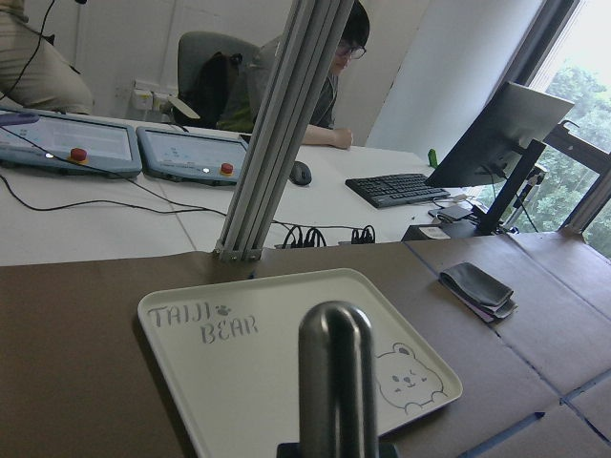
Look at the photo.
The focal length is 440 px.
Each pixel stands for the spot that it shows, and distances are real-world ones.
Input: Straight-line distance, the spot at pixel (377, 308) to the spot at pixel (180, 339)? A rough figure will do.
Output: about 0.32 m
Input: Straight-line distance, the spot at pixel (237, 157) to the spot at pixel (290, 94)? A rough figure will do.
Output: about 0.66 m
Input: Straight-line distance, the spot at pixel (42, 52) to the spot at pixel (307, 188)? A rough figure will do.
Output: about 0.80 m
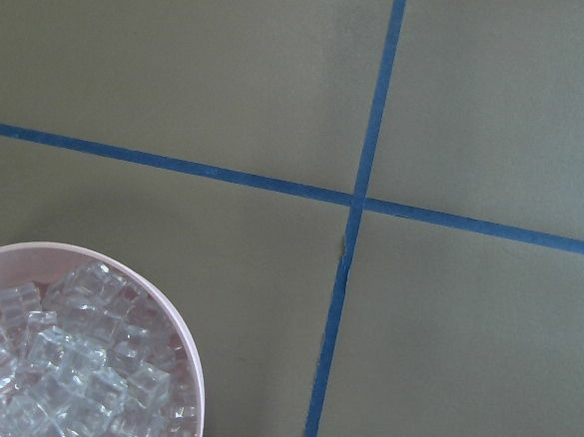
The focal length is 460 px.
Input: Straight-line distance, the spot at pixel (214, 146) to the spot at pixel (85, 246)? A rough figure will do.
Output: about 0.13 m
Input: Straight-line distance, the spot at pixel (366, 264) to the spot at pixel (158, 328)? A rough figure will do.
Output: about 0.16 m
Input: Straight-line distance, the spot at pixel (451, 366) to the spot at pixel (395, 198)? A rough figure will do.
Output: about 0.14 m
